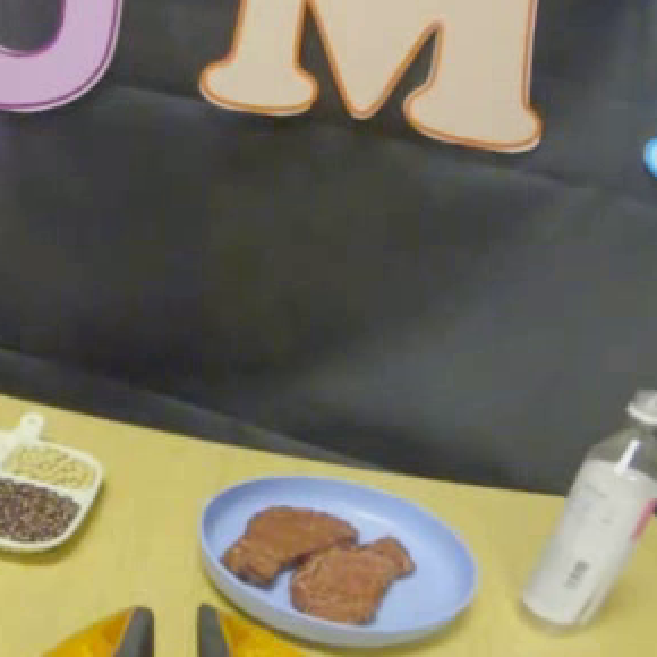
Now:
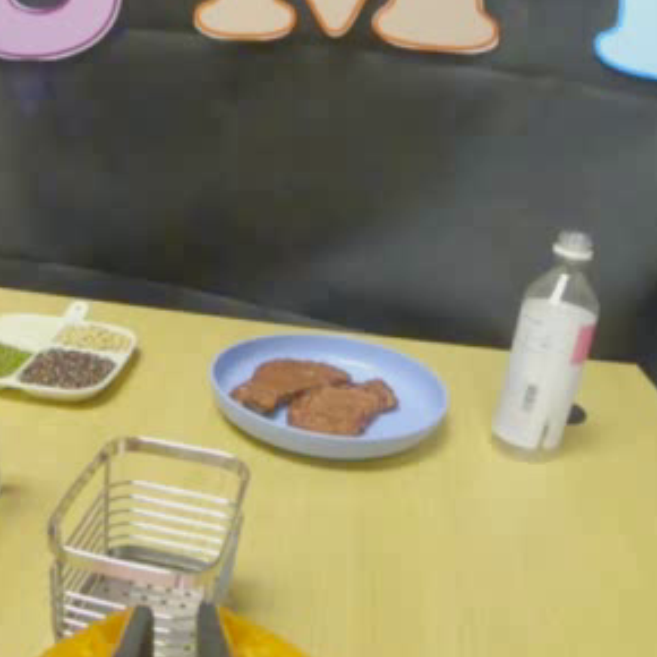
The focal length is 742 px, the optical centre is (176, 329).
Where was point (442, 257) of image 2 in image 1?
[453, 381]
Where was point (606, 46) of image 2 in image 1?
[655, 154]
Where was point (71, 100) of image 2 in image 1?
[42, 162]
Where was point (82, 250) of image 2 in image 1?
[36, 338]
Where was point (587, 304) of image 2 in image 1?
[656, 473]
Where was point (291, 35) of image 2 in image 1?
[310, 111]
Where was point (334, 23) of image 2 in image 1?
[360, 103]
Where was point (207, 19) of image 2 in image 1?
[215, 83]
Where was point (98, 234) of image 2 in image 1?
[54, 321]
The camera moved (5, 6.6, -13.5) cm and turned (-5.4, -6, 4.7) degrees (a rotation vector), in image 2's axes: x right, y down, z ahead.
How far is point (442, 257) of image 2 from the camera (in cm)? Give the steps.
Match in image 1: (453, 381)
Lens distortion: too large to triangulate
Depth by eye: about 86.8 cm
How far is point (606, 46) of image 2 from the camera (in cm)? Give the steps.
Match in image 1: (655, 154)
Lens distortion: too large to triangulate
Depth by eye: about 71.0 cm
